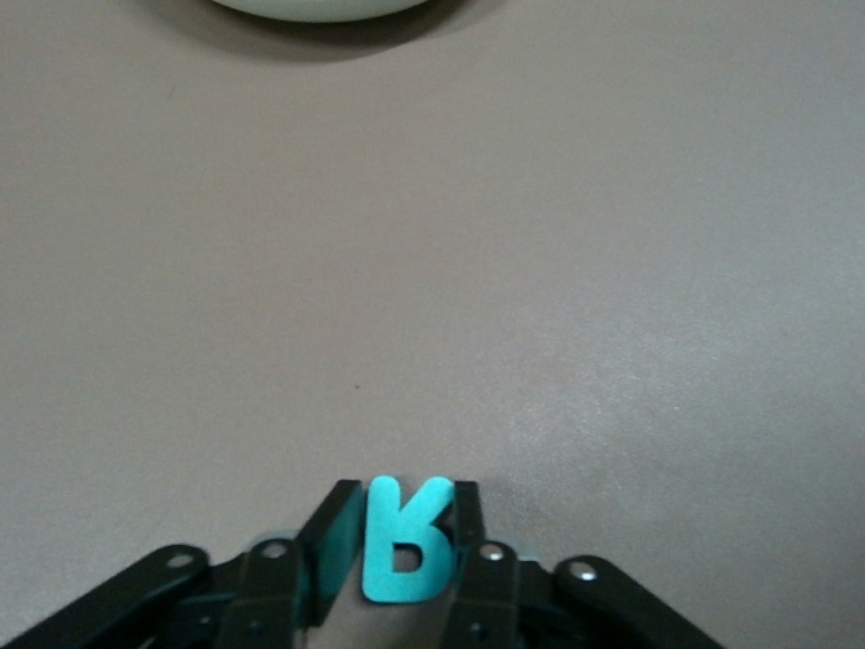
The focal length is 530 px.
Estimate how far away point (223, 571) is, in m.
0.115
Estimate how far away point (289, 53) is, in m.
0.240
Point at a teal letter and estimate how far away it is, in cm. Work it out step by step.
Pixel: (392, 526)
Opposite edges: (408, 502), (408, 602)
Size in pixels = 602 - 502 = 100 px
Physical size ≈ 2.7 cm
Depth = focal length * physical size / size in pixels = 530 * 2.7 / 100 = 14.3 cm
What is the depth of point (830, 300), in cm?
19.8
